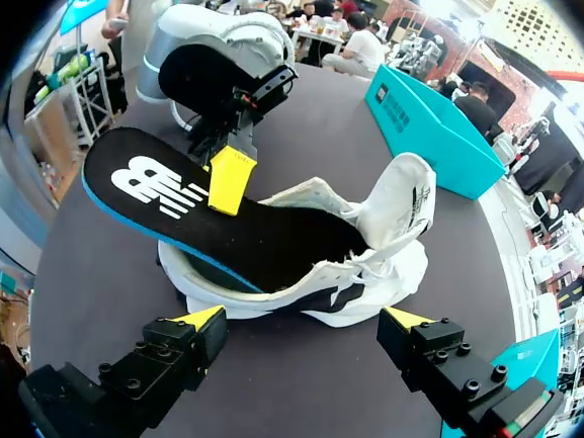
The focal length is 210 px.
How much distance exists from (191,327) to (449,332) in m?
0.10

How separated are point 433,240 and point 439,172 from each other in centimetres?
16.1

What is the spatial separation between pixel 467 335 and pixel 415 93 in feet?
2.28

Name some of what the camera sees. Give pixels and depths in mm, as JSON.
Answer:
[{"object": "insole", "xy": [199, 211], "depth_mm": 119}, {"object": "shoe", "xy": [370, 277], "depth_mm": 167}]

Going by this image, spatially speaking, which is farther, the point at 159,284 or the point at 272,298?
the point at 159,284

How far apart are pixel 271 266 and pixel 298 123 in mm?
344

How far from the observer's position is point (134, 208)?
0.09 metres

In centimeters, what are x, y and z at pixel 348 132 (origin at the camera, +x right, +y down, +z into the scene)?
(12.1, -19.3, 42.9)

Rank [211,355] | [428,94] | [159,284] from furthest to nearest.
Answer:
[428,94] > [159,284] > [211,355]

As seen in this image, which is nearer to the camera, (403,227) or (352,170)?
(403,227)

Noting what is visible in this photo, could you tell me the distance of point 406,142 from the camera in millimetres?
373

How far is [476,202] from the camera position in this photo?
432 mm

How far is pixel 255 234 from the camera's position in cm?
14.5

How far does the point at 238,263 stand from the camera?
0.13m

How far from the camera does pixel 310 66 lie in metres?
0.68

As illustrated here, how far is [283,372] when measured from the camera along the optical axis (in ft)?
0.58

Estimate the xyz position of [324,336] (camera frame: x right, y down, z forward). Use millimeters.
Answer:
(34, 127, 204)

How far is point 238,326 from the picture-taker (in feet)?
0.64
